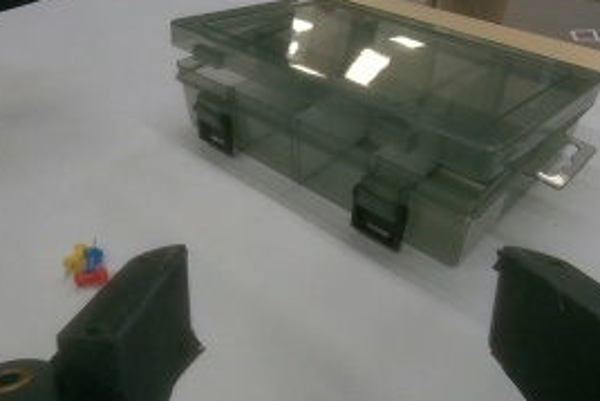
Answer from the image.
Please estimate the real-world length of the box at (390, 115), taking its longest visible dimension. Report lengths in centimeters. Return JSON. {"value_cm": 21.7}
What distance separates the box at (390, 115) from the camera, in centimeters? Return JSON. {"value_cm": 21.1}
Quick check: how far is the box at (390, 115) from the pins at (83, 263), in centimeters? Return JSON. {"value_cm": 15.4}
